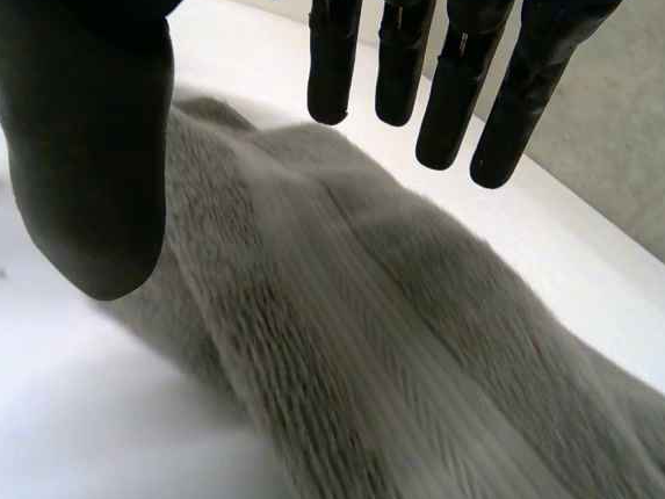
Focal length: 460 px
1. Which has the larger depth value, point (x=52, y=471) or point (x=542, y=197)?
point (x=542, y=197)
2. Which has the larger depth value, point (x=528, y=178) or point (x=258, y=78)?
point (x=528, y=178)
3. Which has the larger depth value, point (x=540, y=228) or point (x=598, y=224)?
point (x=598, y=224)
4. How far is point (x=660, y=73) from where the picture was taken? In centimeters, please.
~57.5 centimetres
